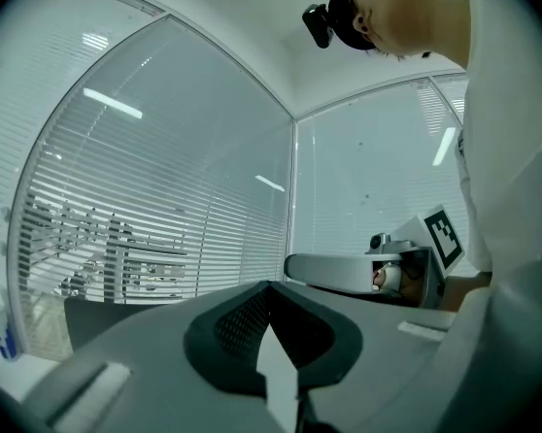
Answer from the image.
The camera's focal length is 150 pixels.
### From this vantage point, how far off is point (211, 119)?
Looks like 549mm.

### From this vantage point, how far off is point (156, 186)?
Looks like 401mm.

### From this vantage point, how far off is point (203, 237)?
Looks like 526mm.

### From this vantage point, how far off is point (395, 147)?
Looks like 612mm.

### From this vantage point, how far off is point (195, 285)?
Looks like 482mm.

### From this vantage point, how far off is point (252, 179)?
Looks like 730mm.

### Checking: how far is point (387, 135) from my camera right now?
Approximately 646mm.

### how far away is point (395, 147) from point (195, 285)
Straight line: 1163mm.

